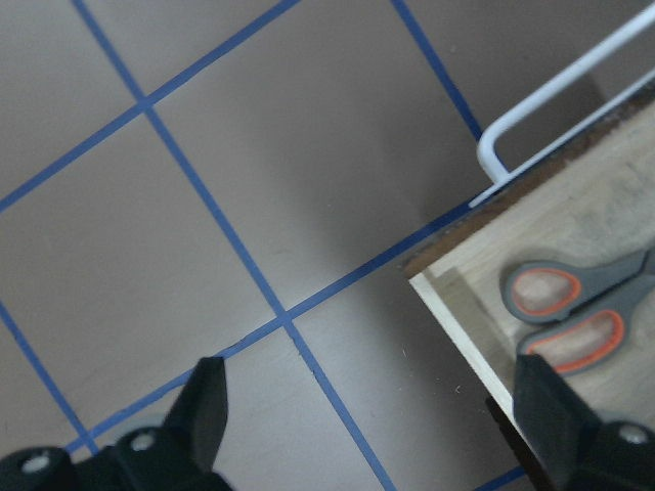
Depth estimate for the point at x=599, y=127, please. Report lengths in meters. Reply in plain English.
Looks like 0.301m.
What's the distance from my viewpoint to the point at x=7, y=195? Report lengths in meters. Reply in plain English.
Estimated at 0.468m.
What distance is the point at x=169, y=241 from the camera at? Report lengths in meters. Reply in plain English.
Estimated at 0.452m.
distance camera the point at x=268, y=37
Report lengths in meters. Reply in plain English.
Roughly 0.444m from the viewpoint.
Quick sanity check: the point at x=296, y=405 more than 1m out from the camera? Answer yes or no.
No.
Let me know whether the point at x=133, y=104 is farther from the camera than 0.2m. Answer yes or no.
Yes.
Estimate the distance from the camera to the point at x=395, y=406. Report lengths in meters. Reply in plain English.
Approximately 0.437m.
